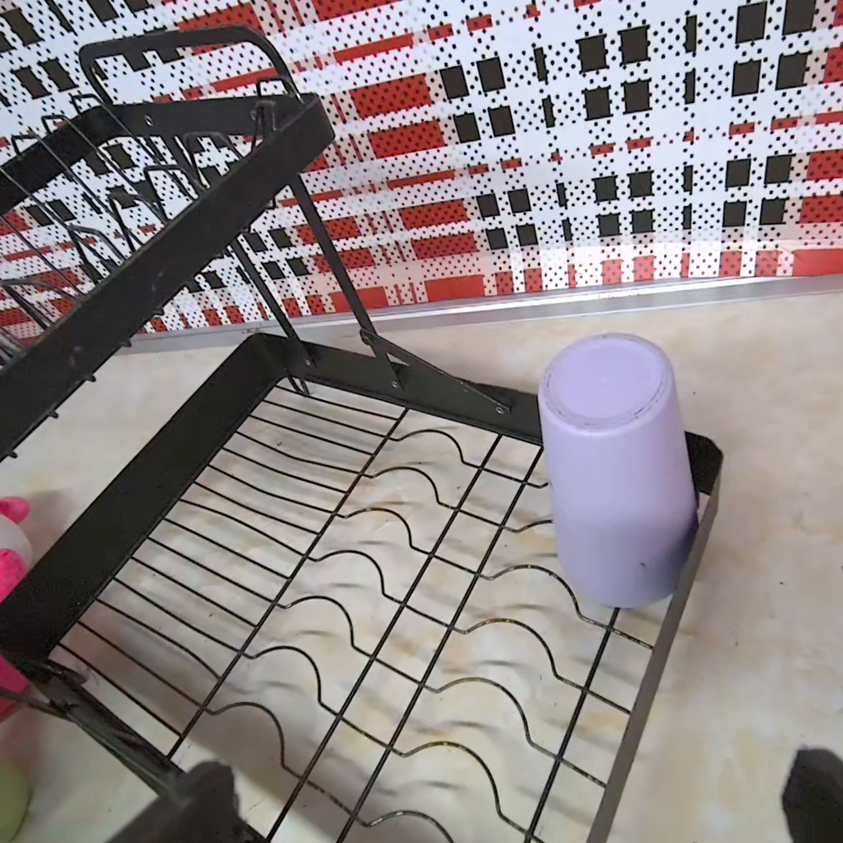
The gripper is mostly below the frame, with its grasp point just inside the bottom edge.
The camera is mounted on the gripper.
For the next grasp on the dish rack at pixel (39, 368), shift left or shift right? left
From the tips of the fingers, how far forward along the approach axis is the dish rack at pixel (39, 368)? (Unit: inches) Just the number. 5.0
